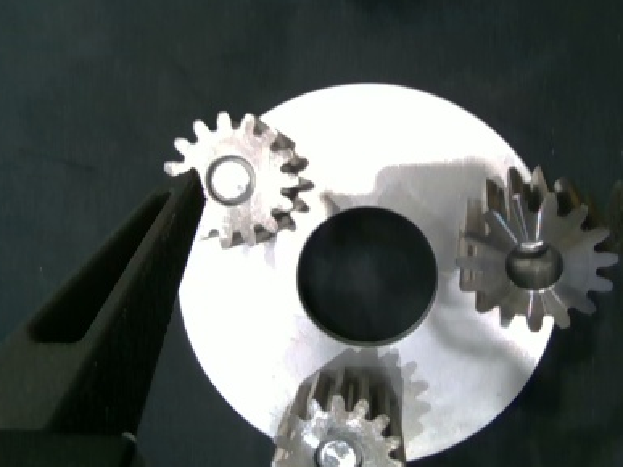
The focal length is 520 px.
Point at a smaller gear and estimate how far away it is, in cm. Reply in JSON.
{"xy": [335, 448], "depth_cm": 16.4}
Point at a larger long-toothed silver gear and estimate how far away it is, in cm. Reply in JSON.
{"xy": [532, 260], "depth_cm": 14.2}
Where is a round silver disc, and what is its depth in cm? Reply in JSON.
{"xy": [403, 153], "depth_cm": 18.7}
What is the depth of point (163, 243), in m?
0.10
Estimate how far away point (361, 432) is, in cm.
16.2
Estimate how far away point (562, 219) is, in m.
0.14
